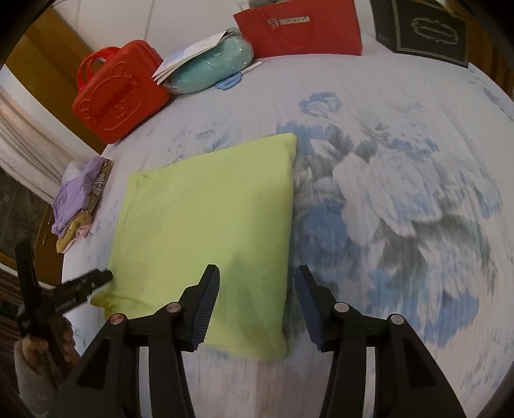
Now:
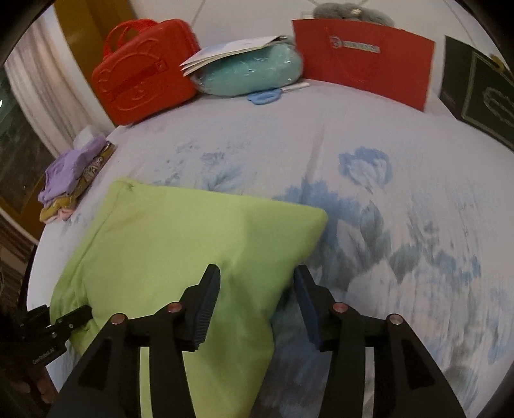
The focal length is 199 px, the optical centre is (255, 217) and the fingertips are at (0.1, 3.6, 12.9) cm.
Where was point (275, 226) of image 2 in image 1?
[266, 152]
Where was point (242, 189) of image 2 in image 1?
[234, 145]
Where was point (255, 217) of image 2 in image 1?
[249, 153]
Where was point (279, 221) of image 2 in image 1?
[267, 148]
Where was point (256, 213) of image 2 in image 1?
[249, 150]
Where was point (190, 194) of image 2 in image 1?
[197, 158]
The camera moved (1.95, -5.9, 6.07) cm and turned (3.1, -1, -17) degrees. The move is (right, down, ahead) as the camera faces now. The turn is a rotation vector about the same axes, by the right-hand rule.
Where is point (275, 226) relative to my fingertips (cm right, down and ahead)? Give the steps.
Same point in image 1: (266, 152)
Lens distortion: small
With the camera's turn undone = (266, 152) rotated by (-3.1, 1, 17) degrees = (286, 170)
Parallax in y = 170 - 226 = -56 px
Pixels from centre = 170 - 217 = -47 px
Depth = (focal length * move down - pixels from centre * move ahead) / parallax = (199 * (-5.9) - (-47) * 6.07) / (-56) = (-1174.1 - (-285.29)) / (-56) = -888.81 / (-56) = 15.9 cm
Right of the camera = (x - centre x) * depth / focal length = (275 - 255) * 15.9 / 199 = 1.6 cm
Down from the camera = (y - centre y) * depth / focal length = (226 - 217) * 15.9 / 199 = 0.7 cm
From the fingertips = (right, down, depth) - fingertips = (1.6, 0.7, 15.9) - (0.1, 3.6, 12.9) = (1.5, -2.9, 3.0) cm
Would the fingertips close on that exact spot? no
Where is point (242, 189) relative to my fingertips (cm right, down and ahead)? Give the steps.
Same point in image 1: (234, 145)
Lens distortion: too large to triangulate
Depth by eye: about 20.0 cm
Right of the camera = (x - centre x) * depth / focal length = (242 - 255) * 20.0 / 199 = -1.3 cm
Down from the camera = (y - centre y) * depth / focal length = (189 - 217) * 20.0 / 199 = -2.8 cm
From the fingertips = (right, down, depth) - fingertips = (-1.3, -2.8, 20.0) - (0.1, 3.6, 12.9) = (-1.4, -6.4, 7.1) cm
Would the fingertips close on that exact spot? no
